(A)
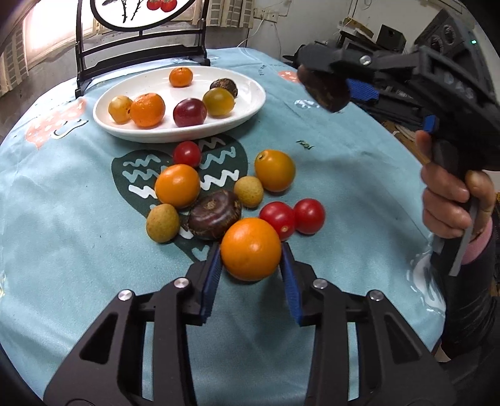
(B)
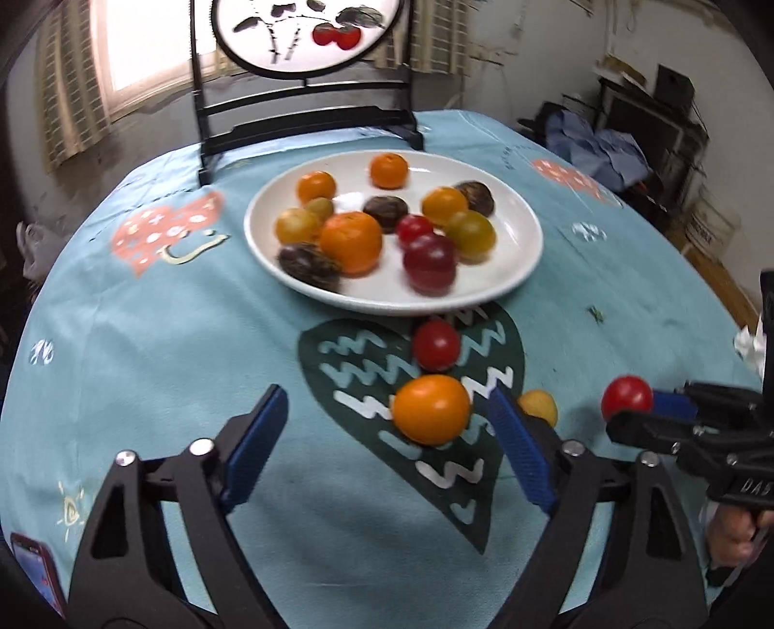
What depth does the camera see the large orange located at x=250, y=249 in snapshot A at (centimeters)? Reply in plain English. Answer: The large orange located at x=250, y=249 in snapshot A sits about 10.3 cm away.
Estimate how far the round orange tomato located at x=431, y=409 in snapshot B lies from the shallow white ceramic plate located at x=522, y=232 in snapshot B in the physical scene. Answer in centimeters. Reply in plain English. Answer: I get 18.9 cm.
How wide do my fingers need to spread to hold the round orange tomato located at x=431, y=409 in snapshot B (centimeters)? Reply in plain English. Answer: 3.9 cm, roughly.
